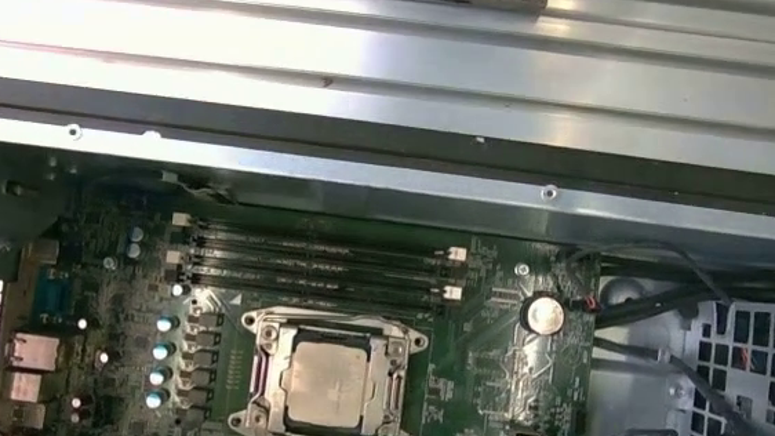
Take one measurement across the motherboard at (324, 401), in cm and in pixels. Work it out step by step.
Real span ≈ 30.3 cm
Edge pixels: (13, 374), (583, 424)
Span in the image = √((583 − 13)² + (424 − 374)²) = 572 px
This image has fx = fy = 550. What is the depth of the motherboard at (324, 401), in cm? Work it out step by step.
Depth = focal length × real span / span in the image = 550 × 30.3 / 572 = 29.1 cm
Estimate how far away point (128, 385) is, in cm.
30.4
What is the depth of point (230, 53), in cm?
34.0
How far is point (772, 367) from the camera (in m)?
0.255
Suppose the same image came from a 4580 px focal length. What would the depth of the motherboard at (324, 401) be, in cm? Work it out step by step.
Depth = focal length × real span / span in the image = 4580 × 30.3 / 572 = 242.6 cm
